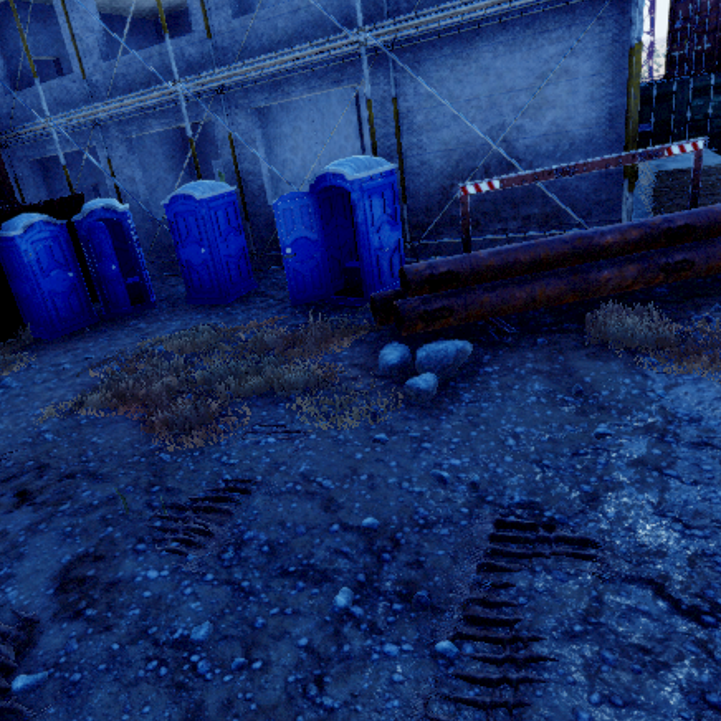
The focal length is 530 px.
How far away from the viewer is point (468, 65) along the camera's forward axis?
33.2 feet

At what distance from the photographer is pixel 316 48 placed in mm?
9189

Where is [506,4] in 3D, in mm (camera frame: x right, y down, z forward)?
(2121, -5306, 8101)

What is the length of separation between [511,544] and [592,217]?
8.39 meters

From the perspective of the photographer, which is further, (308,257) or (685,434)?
(308,257)

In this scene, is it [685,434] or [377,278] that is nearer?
[685,434]

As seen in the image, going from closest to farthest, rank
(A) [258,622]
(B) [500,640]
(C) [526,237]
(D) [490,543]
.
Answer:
(B) [500,640]
(A) [258,622]
(D) [490,543]
(C) [526,237]

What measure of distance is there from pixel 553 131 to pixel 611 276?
4.06m

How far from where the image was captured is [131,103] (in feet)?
38.4

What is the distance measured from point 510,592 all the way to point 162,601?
95.0 inches

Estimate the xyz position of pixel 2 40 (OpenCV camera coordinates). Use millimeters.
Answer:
(-10560, -9427, 14238)

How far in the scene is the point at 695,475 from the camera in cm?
444

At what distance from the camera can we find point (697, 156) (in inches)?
327

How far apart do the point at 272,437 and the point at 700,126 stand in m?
15.5

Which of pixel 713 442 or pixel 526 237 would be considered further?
pixel 526 237

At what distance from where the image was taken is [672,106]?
50.0ft

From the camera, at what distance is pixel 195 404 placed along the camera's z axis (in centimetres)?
656

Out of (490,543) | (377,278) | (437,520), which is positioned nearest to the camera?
(490,543)

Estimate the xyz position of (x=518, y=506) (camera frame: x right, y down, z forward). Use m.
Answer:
(1.20, 1.14, 4.33)

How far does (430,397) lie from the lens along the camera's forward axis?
5.97 m

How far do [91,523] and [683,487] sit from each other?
16.1ft

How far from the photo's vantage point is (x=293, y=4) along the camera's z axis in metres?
10.6

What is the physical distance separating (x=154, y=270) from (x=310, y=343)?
364 inches
